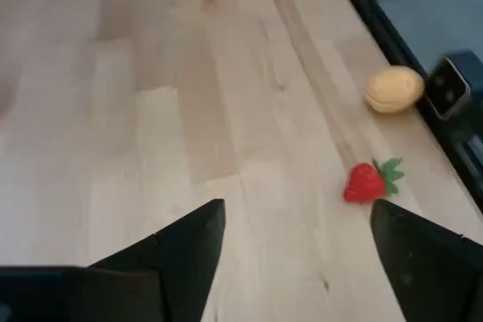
Is the red toy strawberry leftward or rightward of the gripper? right
How much more must the gripper move forward for its fingers to be level with the red toy strawberry (inches)? Digits only. 4.4
